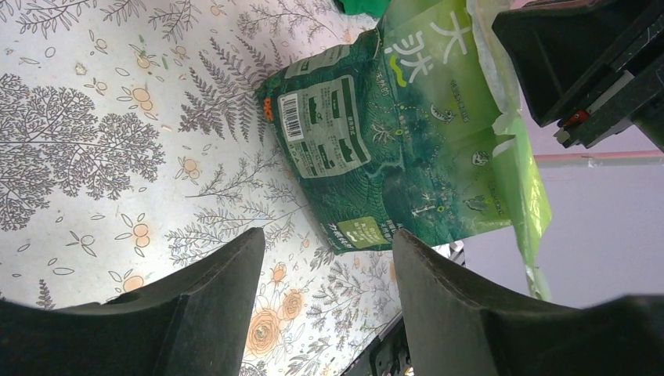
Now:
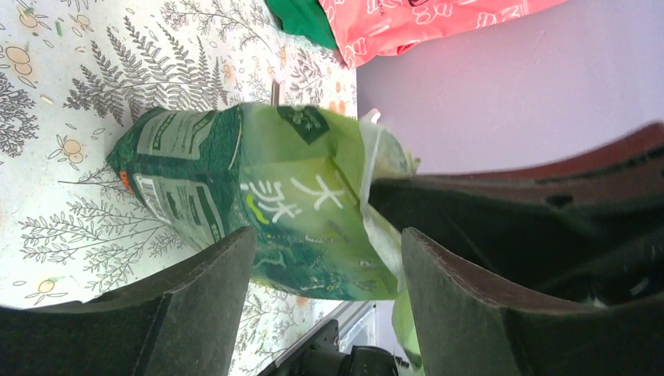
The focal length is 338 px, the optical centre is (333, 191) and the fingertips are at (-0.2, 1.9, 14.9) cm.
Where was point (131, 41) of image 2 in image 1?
[218, 59]
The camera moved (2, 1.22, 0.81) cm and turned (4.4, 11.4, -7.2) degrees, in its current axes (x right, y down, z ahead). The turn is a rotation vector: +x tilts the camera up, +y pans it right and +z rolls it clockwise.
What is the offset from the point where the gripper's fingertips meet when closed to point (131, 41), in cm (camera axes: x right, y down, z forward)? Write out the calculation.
In image 1: (218, 59)
Lens distortion: small, but the shift is too small to rely on once the turn is undone
Depth ≈ 26.6 cm
Right of the camera ≈ -16.2 cm
Down from the camera ≈ -12.0 cm
From the fingertips = (right, down, depth) − fingertips = (-16.2, -12.0, 26.6) − (-0.2, 1.9, 14.9) = (-16.0, -13.9, 11.7) cm
Between the fingers? no
